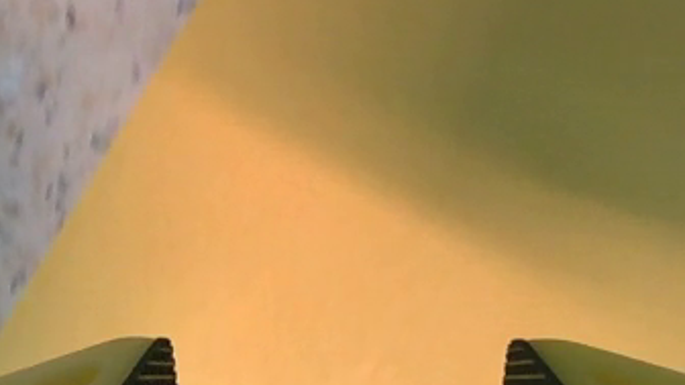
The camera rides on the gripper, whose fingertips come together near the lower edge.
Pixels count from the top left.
Along the approach direction, how far is the paper near [492, 135] past the fingertips (centimeters)? Reply in plain English.
For the fingertips to be even with the paper near [492, 135], the arm must advance 3.9 cm.
wrist view, how much up or down to line the jaws with the paper near [492, 135] (centimeters)? Reply in plain English.
In the end effector frame, the vertical misalignment between the approach axis and the paper near [492, 135] is 1.0 cm up.
can u tell if the paper near [492, 135] is left or right of gripper
Reply in plain English.
Relative to my fingers, the paper near [492, 135] is on my right.
